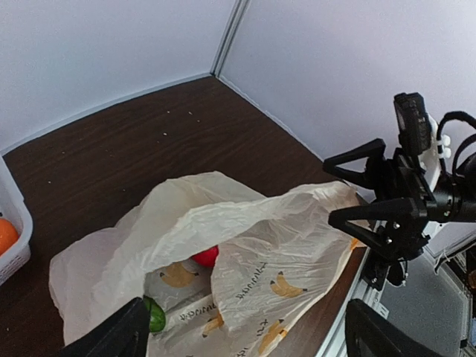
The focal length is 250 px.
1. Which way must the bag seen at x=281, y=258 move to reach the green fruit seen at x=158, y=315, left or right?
left
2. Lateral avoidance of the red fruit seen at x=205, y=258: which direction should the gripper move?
right
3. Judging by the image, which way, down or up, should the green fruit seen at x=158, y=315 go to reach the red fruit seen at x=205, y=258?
up
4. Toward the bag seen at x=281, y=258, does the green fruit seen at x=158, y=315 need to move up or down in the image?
up
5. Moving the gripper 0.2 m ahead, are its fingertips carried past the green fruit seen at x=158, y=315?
yep
